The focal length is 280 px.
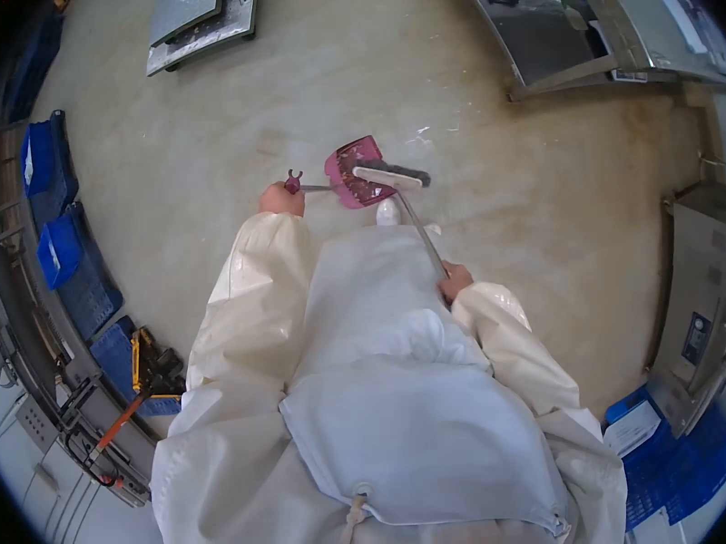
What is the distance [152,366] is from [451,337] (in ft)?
7.051

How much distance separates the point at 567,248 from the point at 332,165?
116.8 centimetres

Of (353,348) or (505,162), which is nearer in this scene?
(353,348)

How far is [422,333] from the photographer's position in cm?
35.5

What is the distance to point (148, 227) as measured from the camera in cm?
123.5

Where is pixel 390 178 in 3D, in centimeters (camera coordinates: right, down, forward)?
(10.4, -35.9, 102.8)

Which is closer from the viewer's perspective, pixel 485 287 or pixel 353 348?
pixel 353 348

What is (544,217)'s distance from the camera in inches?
43.01

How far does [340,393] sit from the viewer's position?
0.764 ft

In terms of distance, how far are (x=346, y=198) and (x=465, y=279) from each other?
0.704m

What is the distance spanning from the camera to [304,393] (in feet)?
0.806

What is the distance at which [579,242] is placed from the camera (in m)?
1.092

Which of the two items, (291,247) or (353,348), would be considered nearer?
(353,348)

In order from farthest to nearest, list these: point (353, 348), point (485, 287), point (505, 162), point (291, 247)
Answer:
point (505, 162)
point (485, 287)
point (291, 247)
point (353, 348)

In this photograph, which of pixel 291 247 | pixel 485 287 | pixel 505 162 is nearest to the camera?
pixel 291 247

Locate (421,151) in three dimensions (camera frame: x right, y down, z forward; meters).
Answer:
(0.242, -0.507, 1.077)

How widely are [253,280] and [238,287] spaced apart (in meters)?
0.027

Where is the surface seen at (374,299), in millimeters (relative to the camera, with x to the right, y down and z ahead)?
(17, 43, 431)

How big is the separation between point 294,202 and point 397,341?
11.00 inches

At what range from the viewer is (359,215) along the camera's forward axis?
3.581ft

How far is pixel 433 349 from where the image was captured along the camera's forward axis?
0.347 metres

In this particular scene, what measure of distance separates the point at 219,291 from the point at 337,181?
2.672 ft

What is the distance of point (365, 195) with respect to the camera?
1.143 metres
